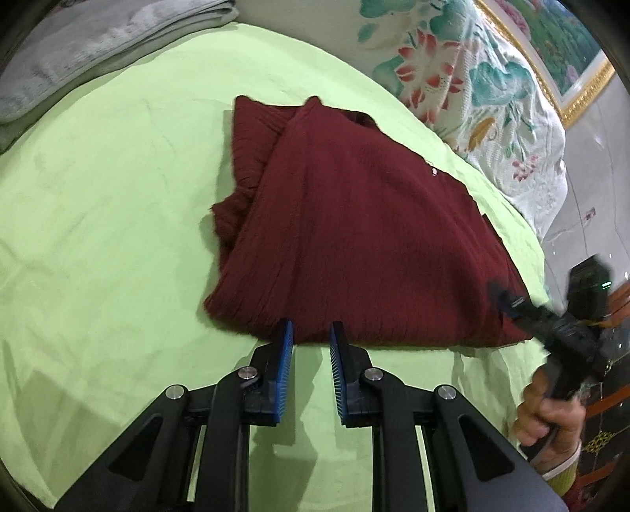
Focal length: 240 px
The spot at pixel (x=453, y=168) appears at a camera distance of 0.40 m.
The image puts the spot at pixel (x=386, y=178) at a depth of 0.19 m.
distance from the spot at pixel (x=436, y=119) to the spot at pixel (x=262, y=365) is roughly 0.60 m
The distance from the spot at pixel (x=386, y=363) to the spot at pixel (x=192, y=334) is 0.12 m.
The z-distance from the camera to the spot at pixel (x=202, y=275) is 0.12 m.
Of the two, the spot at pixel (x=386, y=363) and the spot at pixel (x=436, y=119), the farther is the spot at pixel (x=436, y=119).
